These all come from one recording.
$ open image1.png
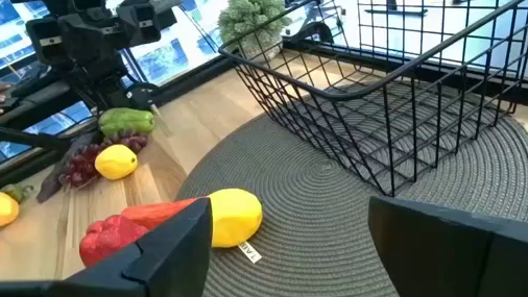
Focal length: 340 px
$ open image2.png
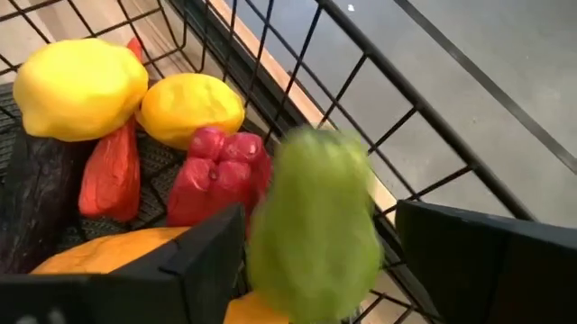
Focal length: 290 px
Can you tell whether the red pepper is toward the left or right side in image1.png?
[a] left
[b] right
[a]

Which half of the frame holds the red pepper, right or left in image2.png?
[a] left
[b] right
[a]

